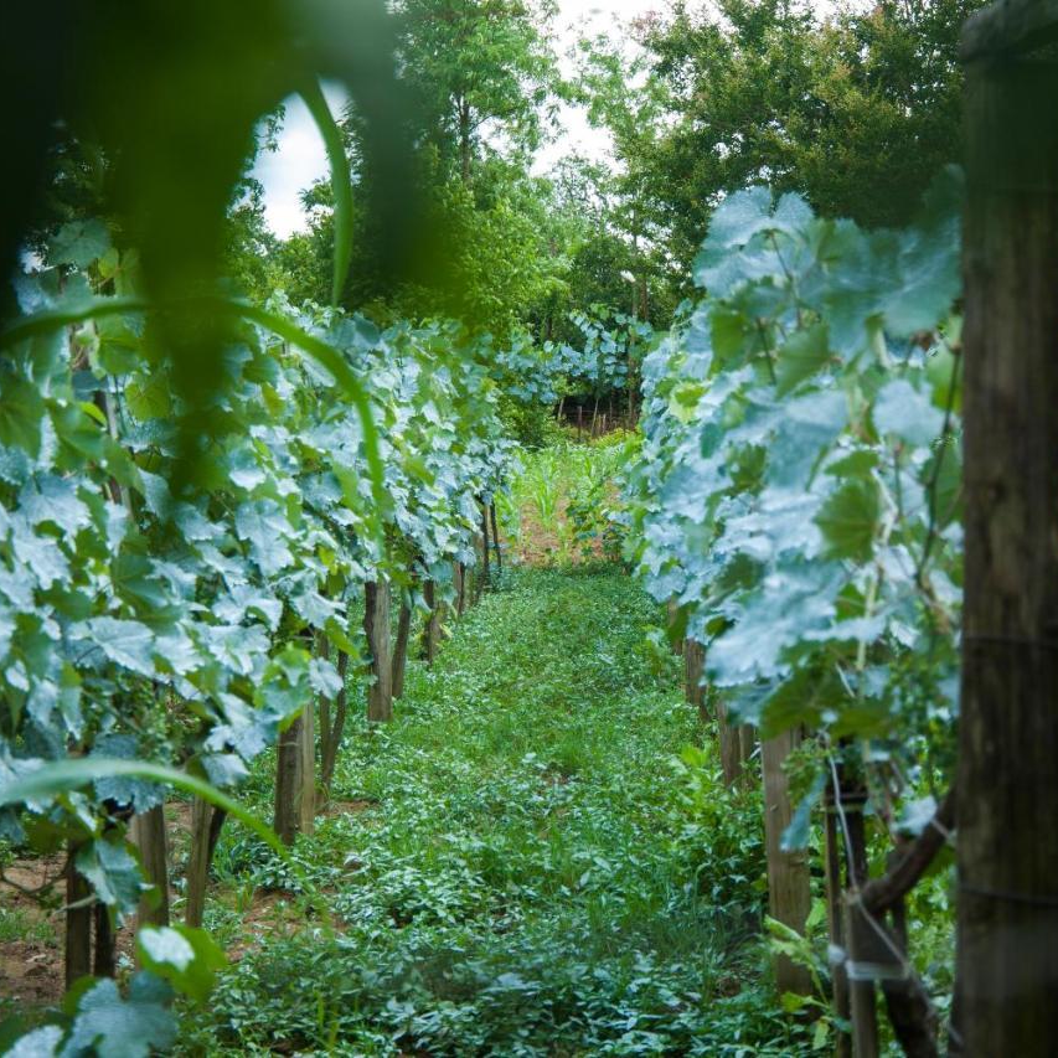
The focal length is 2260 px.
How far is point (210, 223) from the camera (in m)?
2.622
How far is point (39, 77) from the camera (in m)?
2.551
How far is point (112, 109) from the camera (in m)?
2.594
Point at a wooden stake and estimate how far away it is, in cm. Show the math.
Location: (1016, 566)
Opposite edges: (1009, 10), (1016, 1051)
Apparent size = √((1016 - 1009)² + (1051 - 10)²) = 1041 px
Real size ≈ 165.0 cm
Distance = focal length × real size / apparent size = 2260 × 165.0 / 1041 = 358.2 cm
